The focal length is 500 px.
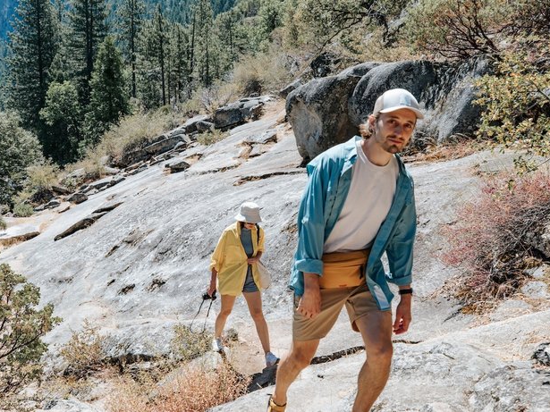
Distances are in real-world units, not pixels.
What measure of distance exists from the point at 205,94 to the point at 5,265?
68.7 feet

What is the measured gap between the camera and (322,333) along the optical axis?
9.04 ft

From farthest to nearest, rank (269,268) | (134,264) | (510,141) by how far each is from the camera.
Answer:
(134,264) → (269,268) → (510,141)

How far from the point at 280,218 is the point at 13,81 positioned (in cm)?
4662

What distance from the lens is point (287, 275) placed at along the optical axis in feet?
20.9

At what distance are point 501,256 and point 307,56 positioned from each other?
596 inches

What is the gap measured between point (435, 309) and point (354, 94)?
5463 mm

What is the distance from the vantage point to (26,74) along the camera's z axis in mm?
41554

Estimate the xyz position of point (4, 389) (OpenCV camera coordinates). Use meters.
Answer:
(-2.55, 1.73, 4.72)

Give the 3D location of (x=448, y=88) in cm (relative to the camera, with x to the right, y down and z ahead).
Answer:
(283, -193, 822)

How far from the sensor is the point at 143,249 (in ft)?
28.4

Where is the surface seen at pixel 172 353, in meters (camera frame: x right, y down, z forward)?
(-1.10, 1.58, 5.37)

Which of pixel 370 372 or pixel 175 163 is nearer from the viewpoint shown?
pixel 370 372

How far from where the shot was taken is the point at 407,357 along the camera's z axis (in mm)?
3691

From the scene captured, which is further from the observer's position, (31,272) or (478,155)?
(31,272)

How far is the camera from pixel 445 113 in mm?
8116

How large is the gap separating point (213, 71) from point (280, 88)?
25733mm

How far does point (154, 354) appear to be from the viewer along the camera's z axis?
552cm

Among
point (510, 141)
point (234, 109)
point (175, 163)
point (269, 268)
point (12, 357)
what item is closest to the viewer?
point (510, 141)

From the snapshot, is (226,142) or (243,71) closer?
(226,142)

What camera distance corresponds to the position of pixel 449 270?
525cm

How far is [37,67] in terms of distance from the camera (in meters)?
41.7

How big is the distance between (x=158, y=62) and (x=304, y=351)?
4638 cm
